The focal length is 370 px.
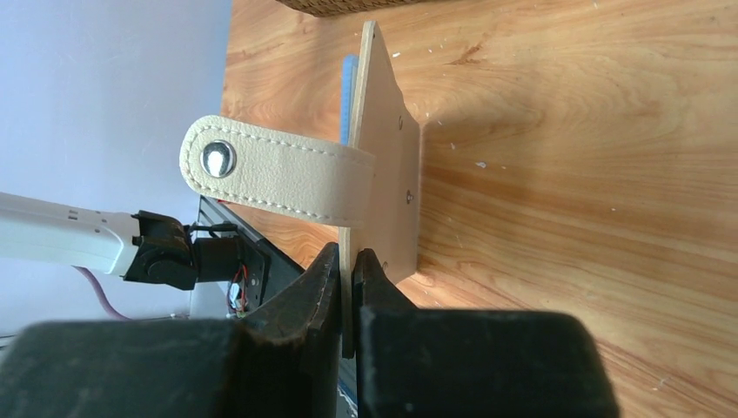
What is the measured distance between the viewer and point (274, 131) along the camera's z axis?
0.318 ft

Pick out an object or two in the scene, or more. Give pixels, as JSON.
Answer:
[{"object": "card holder", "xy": [387, 183]}]

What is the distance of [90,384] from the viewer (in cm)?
3.0

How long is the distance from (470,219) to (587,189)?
6.9 centimetres

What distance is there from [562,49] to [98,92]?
28.97 inches

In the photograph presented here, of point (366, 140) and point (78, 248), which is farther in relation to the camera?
point (78, 248)

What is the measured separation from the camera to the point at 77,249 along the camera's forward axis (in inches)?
15.79

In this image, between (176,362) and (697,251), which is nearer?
(176,362)

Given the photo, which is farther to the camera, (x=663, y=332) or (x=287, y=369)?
(x=663, y=332)

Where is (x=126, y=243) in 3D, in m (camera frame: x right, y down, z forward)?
(-0.270, 0.041, 0.420)

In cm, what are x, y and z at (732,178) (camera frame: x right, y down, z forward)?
(13.3, -1.0, 13.4)

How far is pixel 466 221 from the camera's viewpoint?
0.753ft

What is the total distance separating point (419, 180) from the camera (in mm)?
262

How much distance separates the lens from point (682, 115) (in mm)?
146

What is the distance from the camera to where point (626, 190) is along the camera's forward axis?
16.1cm

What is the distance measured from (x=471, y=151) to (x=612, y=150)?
7.8 cm

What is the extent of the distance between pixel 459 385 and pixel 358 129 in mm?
95

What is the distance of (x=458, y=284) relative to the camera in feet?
0.762
